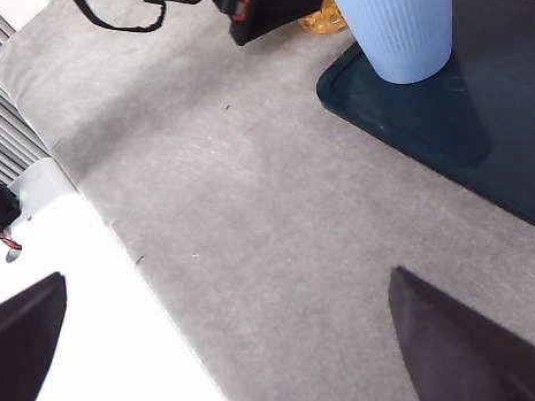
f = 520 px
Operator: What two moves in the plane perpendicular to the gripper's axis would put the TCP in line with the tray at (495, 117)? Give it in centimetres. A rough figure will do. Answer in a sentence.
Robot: To line the gripper up with the tray at (495, 117) in its own frame, it should move 17 centimetres to the right and 2 centimetres down.
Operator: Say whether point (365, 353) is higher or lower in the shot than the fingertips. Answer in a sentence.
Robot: In the shot, point (365, 353) appears lower than the fingertips.
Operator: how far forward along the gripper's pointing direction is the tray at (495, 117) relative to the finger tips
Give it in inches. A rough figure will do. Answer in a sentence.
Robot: The approach-axis offset between the TCP and the tray at (495, 117) is 8 inches.
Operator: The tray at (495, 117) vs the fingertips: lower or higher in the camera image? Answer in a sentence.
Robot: In the camera image, the tray at (495, 117) appears higher than the fingertips.
